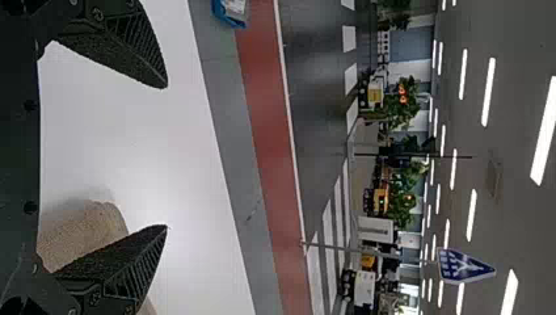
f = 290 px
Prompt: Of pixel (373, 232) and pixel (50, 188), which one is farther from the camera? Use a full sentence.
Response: Given pixel (50, 188) and pixel (373, 232), the farther one from the lens is pixel (373, 232).

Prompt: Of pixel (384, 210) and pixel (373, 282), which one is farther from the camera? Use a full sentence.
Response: Given pixel (373, 282) and pixel (384, 210), the farther one from the lens is pixel (384, 210).

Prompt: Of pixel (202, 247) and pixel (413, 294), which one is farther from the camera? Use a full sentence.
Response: Given pixel (413, 294) and pixel (202, 247), the farther one from the lens is pixel (413, 294).

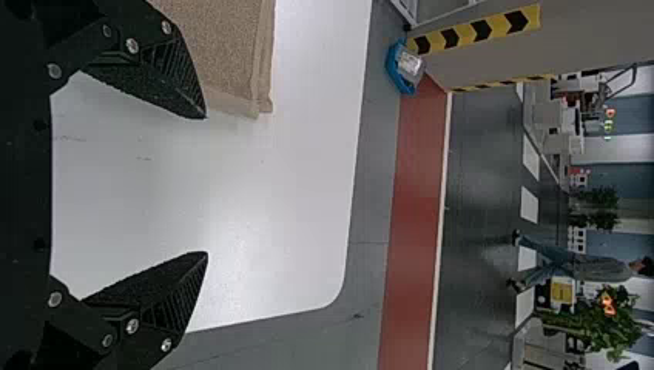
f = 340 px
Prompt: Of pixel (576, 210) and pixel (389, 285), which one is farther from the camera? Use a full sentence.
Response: Given pixel (389, 285) and pixel (576, 210), the farther one from the lens is pixel (576, 210).

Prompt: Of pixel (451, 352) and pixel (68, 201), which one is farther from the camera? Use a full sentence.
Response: Given pixel (68, 201) and pixel (451, 352), the farther one from the lens is pixel (451, 352).

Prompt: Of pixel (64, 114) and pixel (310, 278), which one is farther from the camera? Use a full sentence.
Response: Given pixel (310, 278) and pixel (64, 114), the farther one from the lens is pixel (310, 278).

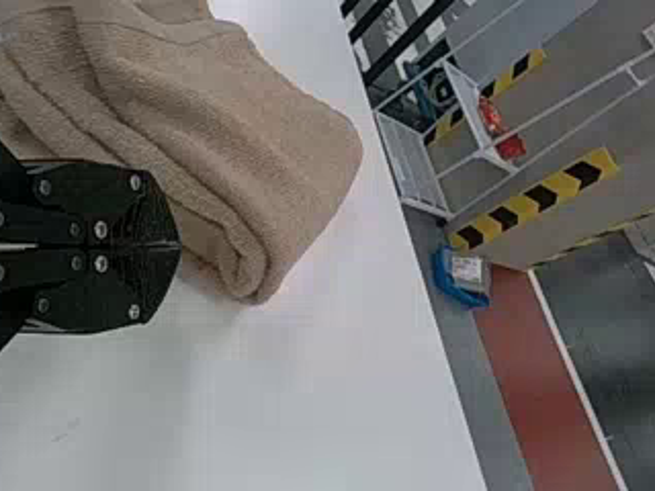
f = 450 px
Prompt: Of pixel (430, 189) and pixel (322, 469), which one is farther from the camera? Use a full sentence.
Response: Given pixel (322, 469) and pixel (430, 189), the farther one from the lens is pixel (430, 189).

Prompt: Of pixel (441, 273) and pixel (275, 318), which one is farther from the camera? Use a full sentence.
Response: Given pixel (275, 318) and pixel (441, 273), the farther one from the lens is pixel (441, 273).

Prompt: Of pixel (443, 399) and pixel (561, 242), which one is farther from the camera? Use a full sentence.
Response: Given pixel (561, 242) and pixel (443, 399), the farther one from the lens is pixel (561, 242).

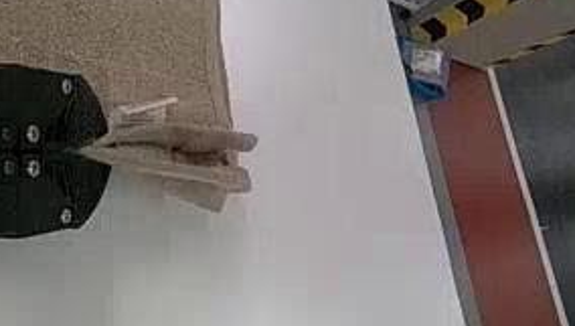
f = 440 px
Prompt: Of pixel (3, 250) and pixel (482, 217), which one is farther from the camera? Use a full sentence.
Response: Given pixel (482, 217) and pixel (3, 250), the farther one from the lens is pixel (482, 217).

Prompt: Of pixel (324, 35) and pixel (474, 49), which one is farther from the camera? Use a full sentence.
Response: Given pixel (474, 49) and pixel (324, 35), the farther one from the lens is pixel (474, 49).

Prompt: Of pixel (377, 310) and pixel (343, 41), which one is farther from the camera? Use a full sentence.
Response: Given pixel (343, 41) and pixel (377, 310), the farther one from the lens is pixel (343, 41).

